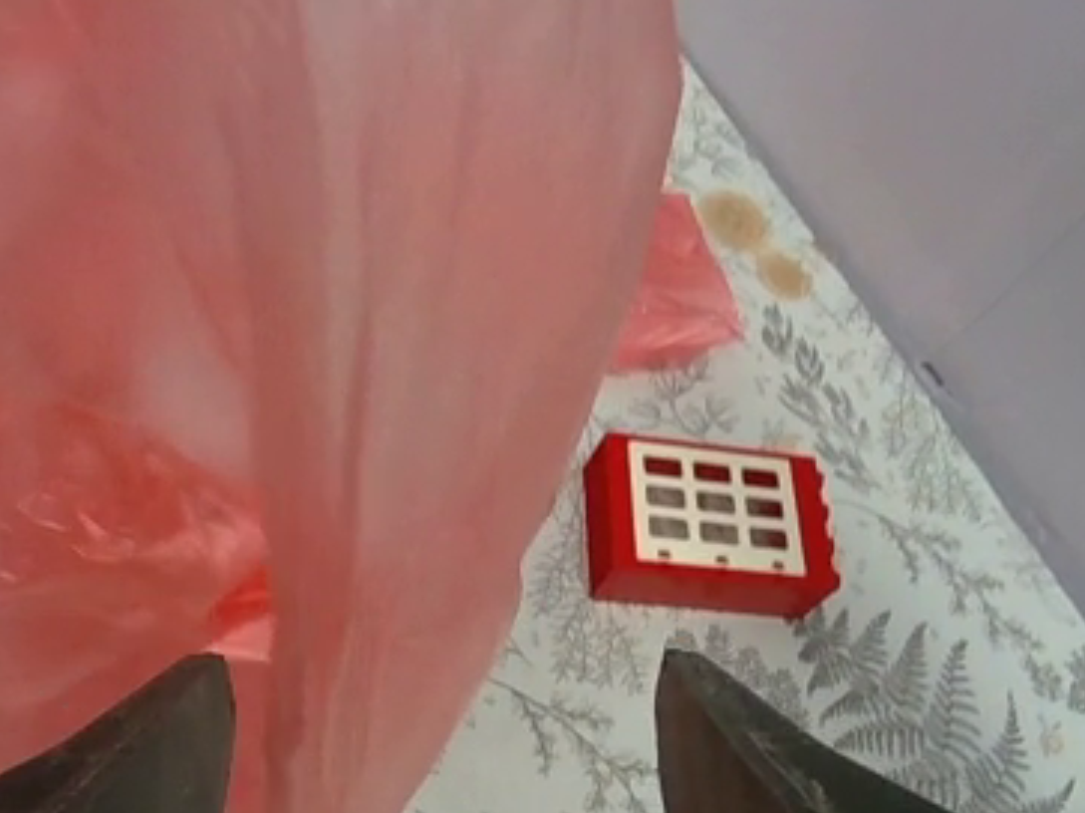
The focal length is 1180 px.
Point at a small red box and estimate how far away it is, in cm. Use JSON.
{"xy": [694, 524], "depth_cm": 47.8}
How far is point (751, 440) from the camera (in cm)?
54.6
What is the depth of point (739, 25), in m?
0.63
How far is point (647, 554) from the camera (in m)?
0.47
